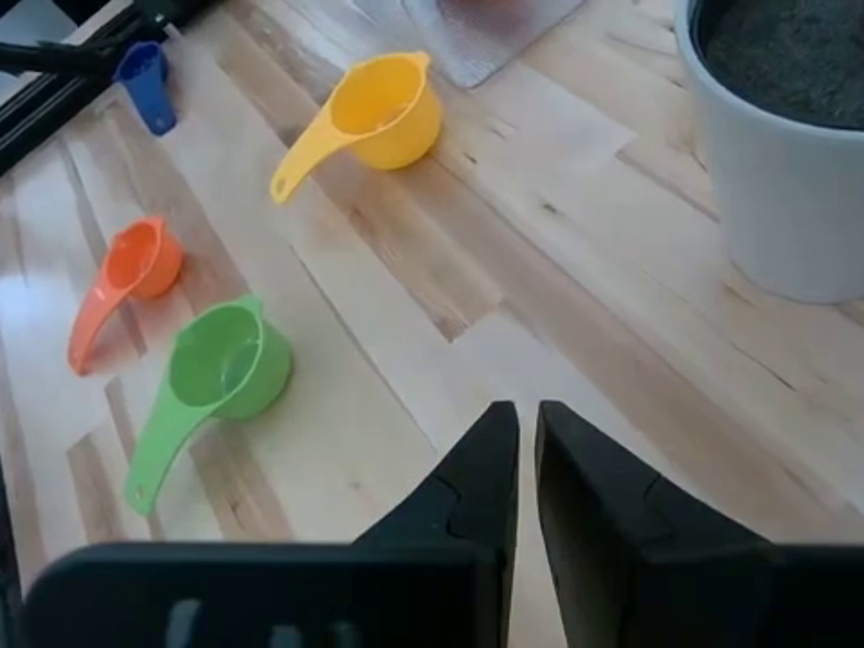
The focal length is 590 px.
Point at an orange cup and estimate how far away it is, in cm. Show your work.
Pixel: (144, 258)
Edges: (70, 333), (170, 233)
Apparent span = √((170 − 70)² + (333 − 233)²) = 141 px
Physical span ≈ 11.4 cm
Distance = focal length × physical span ÷ apparent span = 590 × 11.4 ÷ 141 = 47.7 cm
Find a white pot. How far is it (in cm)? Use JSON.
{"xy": [845, 200], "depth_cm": 20.1}
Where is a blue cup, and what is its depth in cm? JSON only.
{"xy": [139, 72], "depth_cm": 61.3}
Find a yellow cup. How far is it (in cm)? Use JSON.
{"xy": [387, 80], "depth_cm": 42.5}
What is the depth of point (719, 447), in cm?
27.4
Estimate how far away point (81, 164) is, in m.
0.605
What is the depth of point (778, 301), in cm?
29.5
